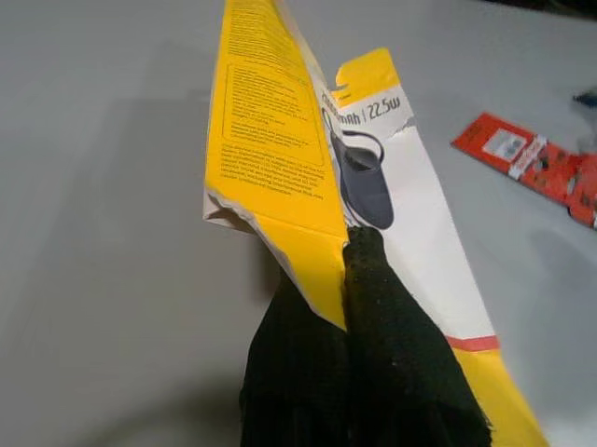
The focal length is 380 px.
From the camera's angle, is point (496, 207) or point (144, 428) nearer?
point (144, 428)

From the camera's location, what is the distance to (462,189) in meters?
0.212

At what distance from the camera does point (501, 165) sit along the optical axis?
235mm

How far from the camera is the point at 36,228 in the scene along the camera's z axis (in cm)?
14.9

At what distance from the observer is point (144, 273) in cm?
14.4

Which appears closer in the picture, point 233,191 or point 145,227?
point 233,191

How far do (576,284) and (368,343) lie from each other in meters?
0.167

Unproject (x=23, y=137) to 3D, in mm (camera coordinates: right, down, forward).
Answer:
(-133, -41, 182)

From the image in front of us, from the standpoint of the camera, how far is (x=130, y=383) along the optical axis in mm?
116

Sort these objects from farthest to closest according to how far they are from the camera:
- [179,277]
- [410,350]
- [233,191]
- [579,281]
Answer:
[579,281], [179,277], [233,191], [410,350]

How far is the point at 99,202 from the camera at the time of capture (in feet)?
0.534

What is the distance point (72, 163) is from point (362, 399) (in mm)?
172

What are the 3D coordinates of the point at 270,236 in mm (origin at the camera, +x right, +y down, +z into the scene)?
(-6, 3, 80)

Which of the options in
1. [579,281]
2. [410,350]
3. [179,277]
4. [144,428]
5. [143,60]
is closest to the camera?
[410,350]

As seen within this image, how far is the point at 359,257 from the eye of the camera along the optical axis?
0.081m

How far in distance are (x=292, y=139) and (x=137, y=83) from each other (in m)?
0.169

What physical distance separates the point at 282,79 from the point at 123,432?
0.117 metres

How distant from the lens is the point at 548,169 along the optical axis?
0.783 feet

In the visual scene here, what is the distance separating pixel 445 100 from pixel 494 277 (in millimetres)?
173

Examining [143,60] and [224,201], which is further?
[143,60]

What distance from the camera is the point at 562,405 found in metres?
0.133

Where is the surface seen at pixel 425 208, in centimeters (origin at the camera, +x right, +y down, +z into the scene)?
(5.4, -0.6, 16.2)

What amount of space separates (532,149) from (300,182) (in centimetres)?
22.1
